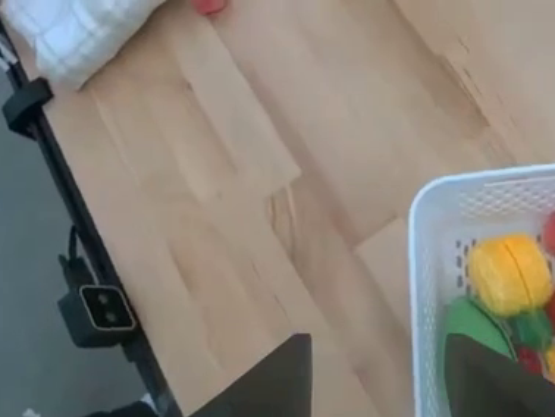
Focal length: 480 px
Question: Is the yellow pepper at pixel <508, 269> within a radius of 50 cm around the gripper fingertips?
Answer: Yes

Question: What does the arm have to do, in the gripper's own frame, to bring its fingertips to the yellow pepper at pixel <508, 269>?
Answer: 9.4 cm right / 4.8 cm down / 18.0 cm forward

